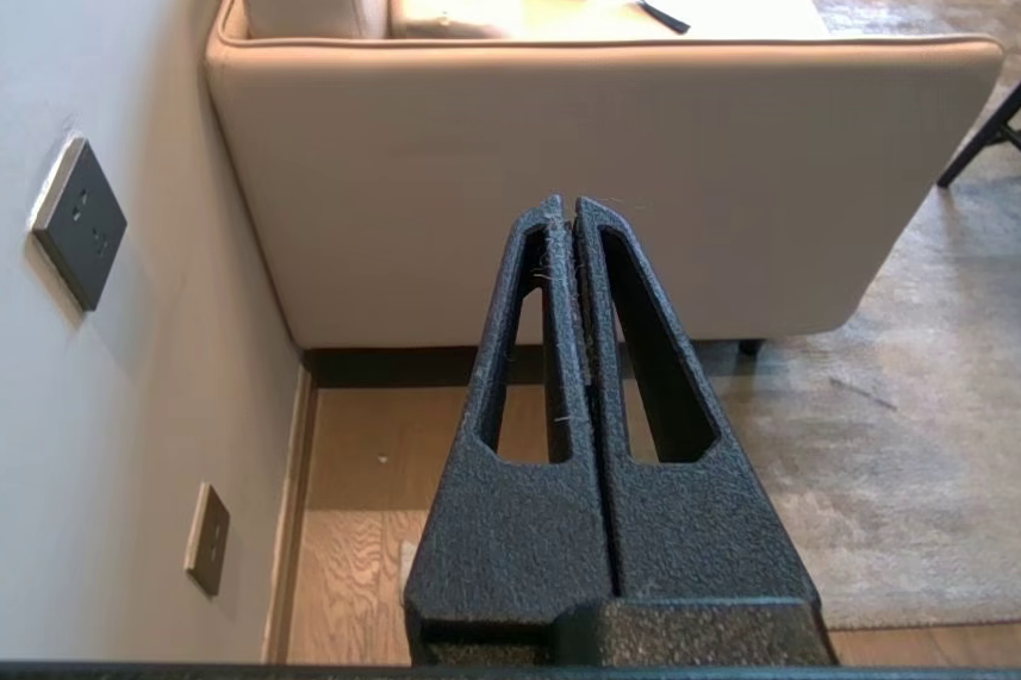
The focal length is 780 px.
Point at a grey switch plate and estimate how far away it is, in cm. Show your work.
Position in the image: (212, 518)
Endpoints: (201, 587), (214, 491)
Size in pixels = √((214 - 201)² + (587 - 491)²) = 97 px
Actual size ≈ 8.9 cm
Distance from the camera = focal length × actual size / size in pixels = 780 × 8.9 / 97 = 71.6 cm
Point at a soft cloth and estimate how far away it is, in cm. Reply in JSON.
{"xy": [456, 0], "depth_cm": 86.7}
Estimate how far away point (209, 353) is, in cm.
77.6
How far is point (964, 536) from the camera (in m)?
1.149
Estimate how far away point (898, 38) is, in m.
0.802
